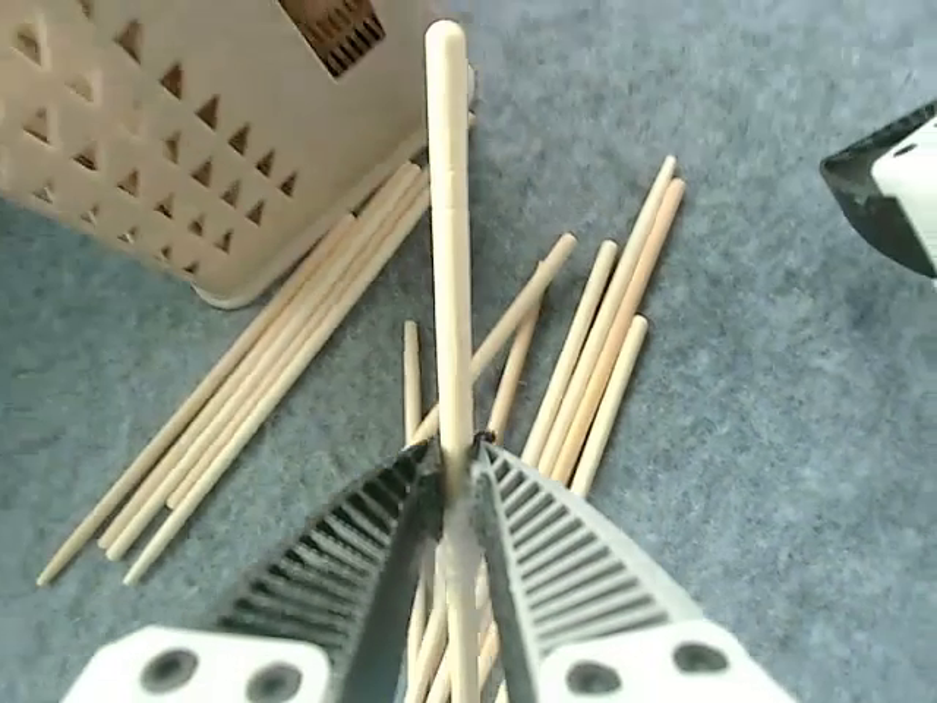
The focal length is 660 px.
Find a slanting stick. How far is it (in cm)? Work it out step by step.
Pixel: (308, 270)
Edge pixels: (40, 585), (352, 216)
Apparent size = sqrt((352 - 40)^2 + (585 - 216)^2) = 483 px
Real size ≈ 19.4 cm
Distance = focal length * real size / apparent size = 660 * 19.4 / 483 = 26.5 cm
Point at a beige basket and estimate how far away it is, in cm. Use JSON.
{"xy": [202, 135], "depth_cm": 19.5}
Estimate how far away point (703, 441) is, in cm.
21.8
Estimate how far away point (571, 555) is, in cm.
9.6
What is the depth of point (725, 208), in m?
0.231
